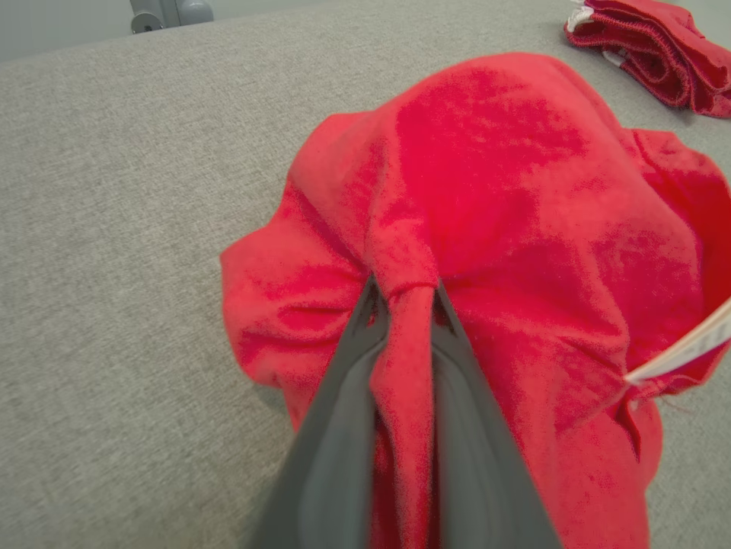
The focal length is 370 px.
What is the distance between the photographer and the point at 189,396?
12.6 centimetres

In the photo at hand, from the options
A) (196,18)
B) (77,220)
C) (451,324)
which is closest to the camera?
(451,324)

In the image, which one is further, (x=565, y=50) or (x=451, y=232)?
(x=565, y=50)

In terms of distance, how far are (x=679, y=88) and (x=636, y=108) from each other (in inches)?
1.67

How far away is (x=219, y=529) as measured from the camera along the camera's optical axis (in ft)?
0.366

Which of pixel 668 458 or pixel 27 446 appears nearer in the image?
pixel 27 446

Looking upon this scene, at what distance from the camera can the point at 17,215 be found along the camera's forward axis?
149 mm

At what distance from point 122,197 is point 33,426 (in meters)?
0.091

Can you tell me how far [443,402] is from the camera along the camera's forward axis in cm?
7.1

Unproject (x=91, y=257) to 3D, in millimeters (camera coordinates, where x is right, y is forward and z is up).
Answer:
(-104, 145, 7)

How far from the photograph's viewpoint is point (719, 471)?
15.0 centimetres

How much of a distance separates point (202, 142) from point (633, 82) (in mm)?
350

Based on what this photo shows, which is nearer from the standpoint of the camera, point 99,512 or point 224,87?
point 99,512

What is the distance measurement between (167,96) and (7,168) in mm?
79

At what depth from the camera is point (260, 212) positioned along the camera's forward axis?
165 millimetres

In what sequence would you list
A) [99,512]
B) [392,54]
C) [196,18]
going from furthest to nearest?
[196,18]
[392,54]
[99,512]

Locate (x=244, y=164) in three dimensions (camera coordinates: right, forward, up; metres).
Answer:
(-0.057, 0.177, 0.053)

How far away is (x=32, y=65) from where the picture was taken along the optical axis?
207 millimetres

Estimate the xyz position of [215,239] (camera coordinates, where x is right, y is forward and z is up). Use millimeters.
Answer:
(-61, 155, 15)

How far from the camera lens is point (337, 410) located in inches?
2.66

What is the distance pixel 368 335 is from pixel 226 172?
0.127 m

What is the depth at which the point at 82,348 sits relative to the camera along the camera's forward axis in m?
0.128

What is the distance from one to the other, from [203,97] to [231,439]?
0.567 feet
